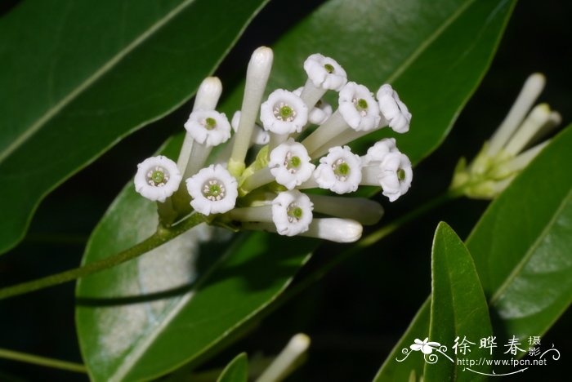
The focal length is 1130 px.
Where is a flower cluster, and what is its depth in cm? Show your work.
Location: (284, 157)
Edge pixels: (135, 179), (407, 130)
Size in pixels = √((407 − 135)² + (179 − 130)²) = 276 px
Actual size ≈ 4.3 cm
Distance from the camera = focal length × actual size ÷ size in pixels = 1130 × 4.3 ÷ 276 = 17.6 cm
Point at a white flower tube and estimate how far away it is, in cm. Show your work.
Location: (251, 105)
Edge pixels: (234, 174), (264, 46)
Size in pixels = √((264 − 234)² + (174 − 46)²) = 131 px
Actual size ≈ 2.0 cm
Distance from the camera = focal length × actual size ÷ size in pixels = 1130 × 2.0 ÷ 131 = 17.3 cm
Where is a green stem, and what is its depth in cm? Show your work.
Location: (364, 244)
Edge pixels: (278, 299), (456, 190)
Size in pixels = √((456 − 278)² + (299 − 190)²) = 209 px
Actual size ≈ 4.1 cm
Distance from the camera = focal length × actual size ÷ size in pixels = 1130 × 4.1 ÷ 209 = 22.2 cm
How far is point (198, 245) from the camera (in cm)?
21.6
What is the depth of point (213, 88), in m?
0.178
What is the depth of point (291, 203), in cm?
17.1
